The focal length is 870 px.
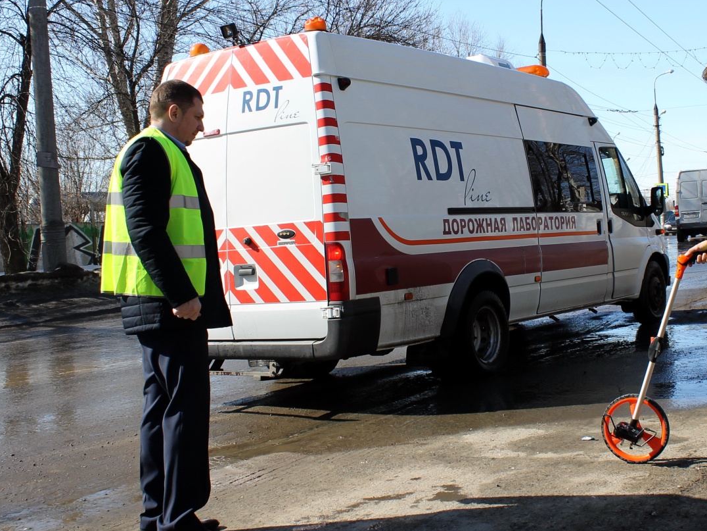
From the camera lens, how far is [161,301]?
3603 millimetres

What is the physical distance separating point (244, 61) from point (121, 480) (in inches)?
128

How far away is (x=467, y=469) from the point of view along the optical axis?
4540 mm

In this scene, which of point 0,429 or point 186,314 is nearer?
point 186,314

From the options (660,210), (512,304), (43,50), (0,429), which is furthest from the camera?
(43,50)

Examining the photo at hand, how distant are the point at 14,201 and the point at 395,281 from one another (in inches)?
593

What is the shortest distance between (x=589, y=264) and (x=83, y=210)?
27.9 meters

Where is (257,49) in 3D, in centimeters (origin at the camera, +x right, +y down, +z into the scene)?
(-72, -160, 646)

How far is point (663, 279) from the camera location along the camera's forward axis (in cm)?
1033

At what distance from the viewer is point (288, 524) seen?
12.5 ft

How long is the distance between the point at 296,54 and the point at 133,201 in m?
2.96

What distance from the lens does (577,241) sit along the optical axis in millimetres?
8613

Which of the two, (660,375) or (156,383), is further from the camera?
(660,375)

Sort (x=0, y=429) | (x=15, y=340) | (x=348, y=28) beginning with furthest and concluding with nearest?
1. (x=348, y=28)
2. (x=15, y=340)
3. (x=0, y=429)

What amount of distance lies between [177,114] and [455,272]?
3544 millimetres

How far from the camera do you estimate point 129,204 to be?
140 inches

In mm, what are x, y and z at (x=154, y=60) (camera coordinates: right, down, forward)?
(-4650, -4793, 20336)

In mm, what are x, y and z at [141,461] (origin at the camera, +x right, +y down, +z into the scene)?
(-907, 838, 3687)

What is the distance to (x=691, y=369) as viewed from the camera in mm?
7159

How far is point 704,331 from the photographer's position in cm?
932

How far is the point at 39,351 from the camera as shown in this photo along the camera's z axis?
1106cm

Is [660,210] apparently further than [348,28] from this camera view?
No

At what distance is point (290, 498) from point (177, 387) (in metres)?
0.96
